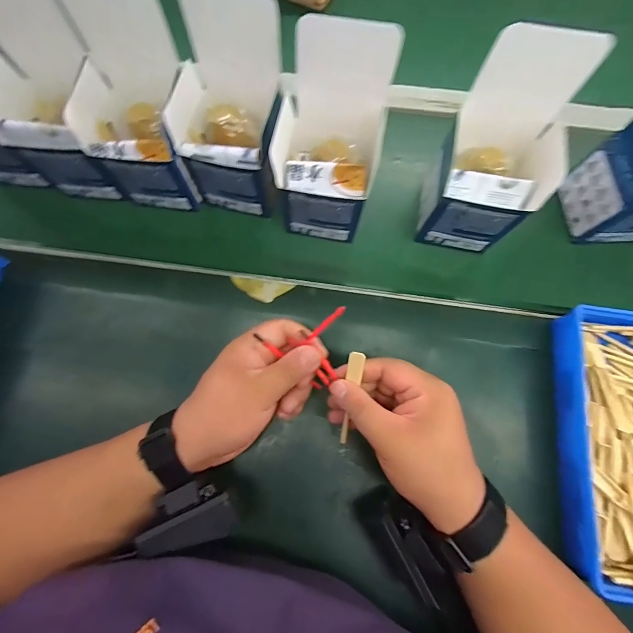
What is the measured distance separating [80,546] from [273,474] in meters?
0.154

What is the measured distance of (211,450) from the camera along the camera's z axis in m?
0.262

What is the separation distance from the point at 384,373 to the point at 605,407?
0.224 meters

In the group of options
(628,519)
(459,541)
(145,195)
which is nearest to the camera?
(459,541)

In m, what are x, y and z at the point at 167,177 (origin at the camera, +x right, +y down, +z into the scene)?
(-0.152, -0.143, 0.332)

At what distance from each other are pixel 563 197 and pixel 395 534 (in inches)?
15.66

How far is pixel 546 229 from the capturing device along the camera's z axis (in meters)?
0.402

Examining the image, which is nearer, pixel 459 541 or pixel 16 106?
pixel 459 541

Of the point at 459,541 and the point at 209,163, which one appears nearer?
the point at 459,541

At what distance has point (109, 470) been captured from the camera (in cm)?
27.2

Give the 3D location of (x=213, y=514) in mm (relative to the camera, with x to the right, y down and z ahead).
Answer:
(-75, 142, 259)

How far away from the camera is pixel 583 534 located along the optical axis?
30.4cm

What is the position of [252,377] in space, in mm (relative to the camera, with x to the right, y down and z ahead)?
(-49, 46, 267)

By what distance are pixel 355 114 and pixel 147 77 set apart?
0.237 metres

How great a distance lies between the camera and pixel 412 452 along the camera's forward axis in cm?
25.5

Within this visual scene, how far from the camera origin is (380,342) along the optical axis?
0.374m

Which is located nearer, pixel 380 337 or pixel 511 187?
pixel 511 187

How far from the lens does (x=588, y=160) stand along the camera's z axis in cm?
36.2

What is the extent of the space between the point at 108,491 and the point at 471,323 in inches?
14.24

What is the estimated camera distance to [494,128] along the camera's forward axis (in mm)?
320

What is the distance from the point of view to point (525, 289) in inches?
16.56

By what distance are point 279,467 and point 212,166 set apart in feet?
0.989

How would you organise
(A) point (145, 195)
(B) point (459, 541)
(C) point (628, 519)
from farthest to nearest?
(A) point (145, 195) → (C) point (628, 519) → (B) point (459, 541)
